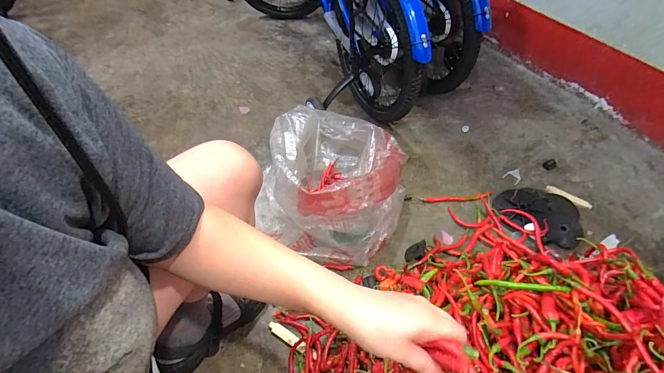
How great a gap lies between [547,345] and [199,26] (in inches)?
67.14

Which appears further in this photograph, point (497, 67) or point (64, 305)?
point (497, 67)

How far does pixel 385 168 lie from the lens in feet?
2.32

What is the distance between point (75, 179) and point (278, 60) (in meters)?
1.28

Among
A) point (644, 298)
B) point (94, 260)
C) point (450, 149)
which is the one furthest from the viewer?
point (450, 149)

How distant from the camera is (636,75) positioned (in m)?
1.05

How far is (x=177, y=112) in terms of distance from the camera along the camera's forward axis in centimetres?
114.0

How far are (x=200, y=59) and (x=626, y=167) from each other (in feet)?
4.99

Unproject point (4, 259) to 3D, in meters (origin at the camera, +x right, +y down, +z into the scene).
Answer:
(-0.140, 0.031, 0.140)

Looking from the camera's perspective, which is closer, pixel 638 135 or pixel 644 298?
pixel 644 298

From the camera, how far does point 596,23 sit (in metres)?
1.10

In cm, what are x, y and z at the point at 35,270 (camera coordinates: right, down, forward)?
(-13.4, 3.8, 14.8)

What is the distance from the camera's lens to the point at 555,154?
3.367ft

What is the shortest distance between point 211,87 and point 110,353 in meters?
1.16

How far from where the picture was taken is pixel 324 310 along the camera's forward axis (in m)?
0.31

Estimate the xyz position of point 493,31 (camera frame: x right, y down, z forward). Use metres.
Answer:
(0.674, -0.645, 1.373)

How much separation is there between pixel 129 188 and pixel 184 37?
1441mm

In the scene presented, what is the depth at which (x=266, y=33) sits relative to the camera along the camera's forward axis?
57.70 inches

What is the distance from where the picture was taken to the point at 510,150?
1035mm

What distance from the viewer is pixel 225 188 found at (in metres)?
0.41

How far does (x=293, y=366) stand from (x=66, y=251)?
592 millimetres

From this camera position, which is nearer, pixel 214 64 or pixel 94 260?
pixel 94 260

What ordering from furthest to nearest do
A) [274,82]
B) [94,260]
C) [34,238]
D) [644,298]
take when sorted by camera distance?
[274,82], [644,298], [94,260], [34,238]
